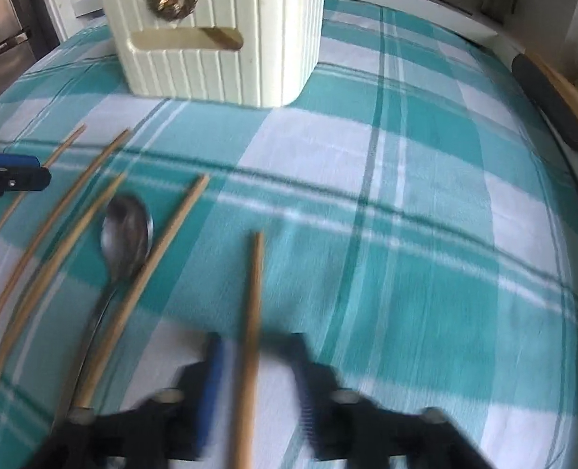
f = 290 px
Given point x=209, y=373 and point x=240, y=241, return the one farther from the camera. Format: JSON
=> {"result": "point x=240, y=241"}
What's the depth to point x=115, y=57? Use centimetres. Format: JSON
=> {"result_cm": 27.6}
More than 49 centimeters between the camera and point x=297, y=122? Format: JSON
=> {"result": false}
